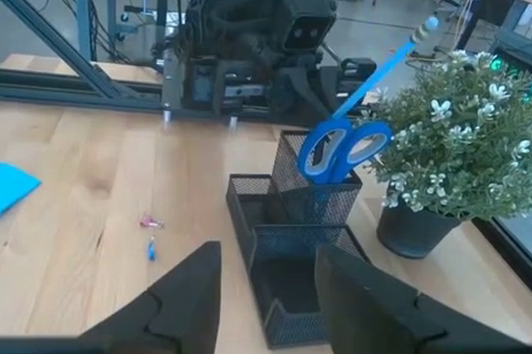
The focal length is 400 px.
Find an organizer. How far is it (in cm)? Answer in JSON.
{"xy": [281, 241], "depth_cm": 40.3}
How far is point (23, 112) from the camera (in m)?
0.59
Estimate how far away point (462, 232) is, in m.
0.52
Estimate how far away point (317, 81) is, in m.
0.41
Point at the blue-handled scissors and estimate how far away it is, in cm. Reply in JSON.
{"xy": [329, 172], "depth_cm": 35.7}
